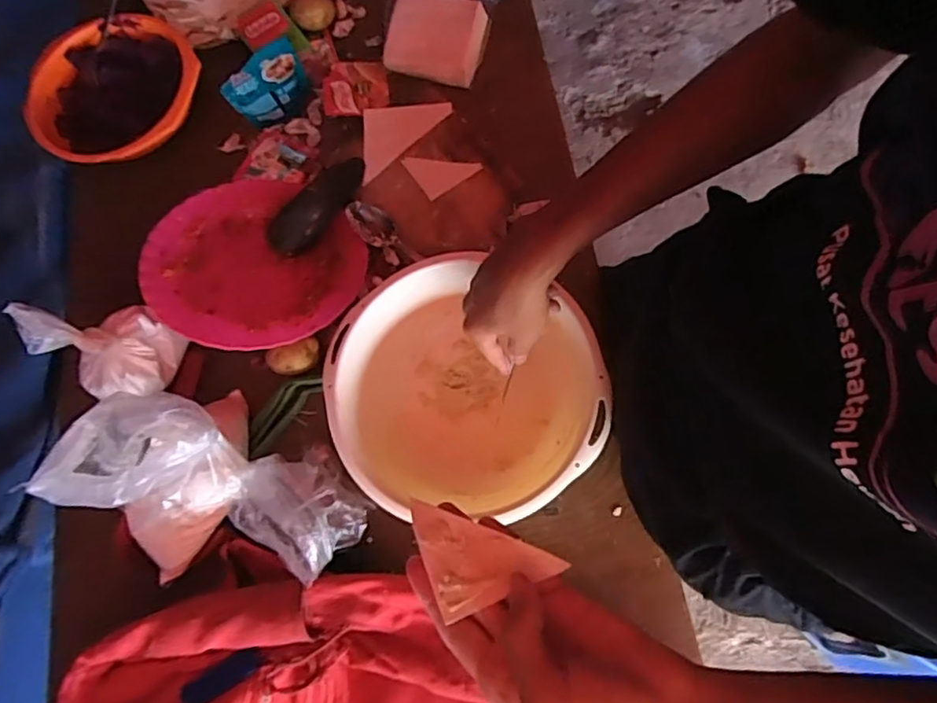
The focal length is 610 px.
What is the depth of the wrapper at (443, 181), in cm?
71.5
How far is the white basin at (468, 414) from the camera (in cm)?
59.6
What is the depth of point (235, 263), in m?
0.640
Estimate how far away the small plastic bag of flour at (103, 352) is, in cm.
58.4
